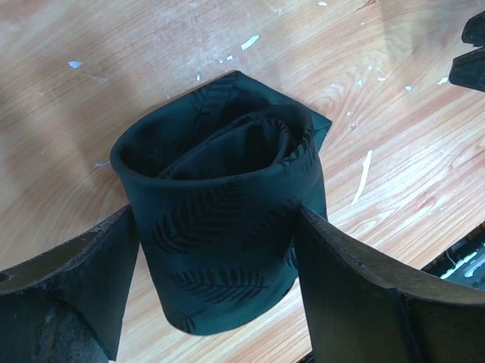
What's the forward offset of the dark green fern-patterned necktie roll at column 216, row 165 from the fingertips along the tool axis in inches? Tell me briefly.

Approximately 0.4 inches.

